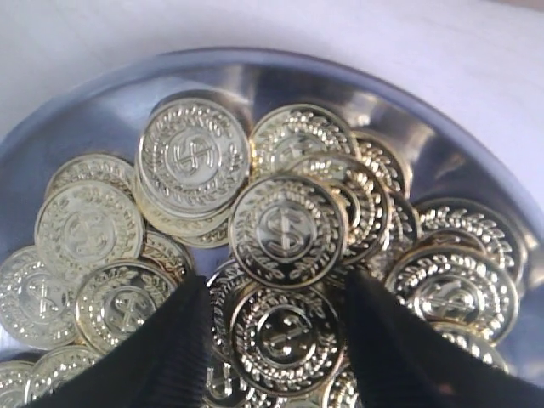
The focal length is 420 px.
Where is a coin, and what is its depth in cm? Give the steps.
Location: (123, 292)
Endpoints: (81, 334), (150, 265)
Size in pixels = √((150 − 81)² + (334 − 265)²) = 98 px
Physical size ≈ 3.1 cm
Distance = focal length × physical size ÷ size in pixels = 420 × 3.1 ÷ 98 = 13.3 cm
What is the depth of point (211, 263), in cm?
11.9
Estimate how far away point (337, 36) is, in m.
0.12
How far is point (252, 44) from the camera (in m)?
0.13
